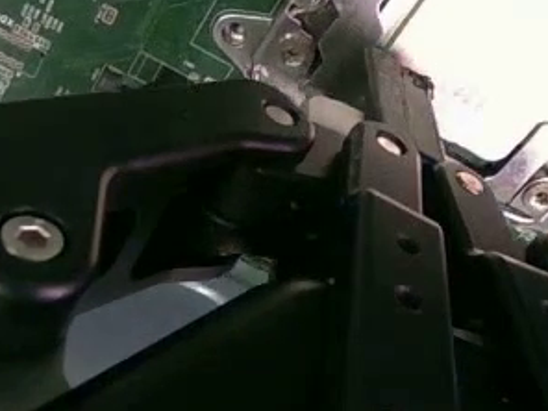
Prompt: Is pixel (174, 367) farther from the camera than the cpu at (511, 36), or is it the other way around?
A. pixel (174, 367) B. the cpu at (511, 36)
Response: B.

Prompt: Given pixel (84, 30) and pixel (261, 360), return the one farther from the camera.
A. pixel (261, 360) B. pixel (84, 30)
Response: B.

Prompt: Could you estimate how far pixel (202, 208) is from the camera?
A. 351 millimeters B. 632 millimeters C. 108 millimeters D. 195 millimeters
Response: C.

Prompt: What distance separates pixel (245, 398) from the camera?
A. 34 millimeters B. 72 millimeters
Response: B.

Prompt: The cpu at (511, 36) to pixel (174, 367), how far?
A. 109 millimeters B. 55 millimeters C. 216 millimeters D. 426 millimeters
Response: A.

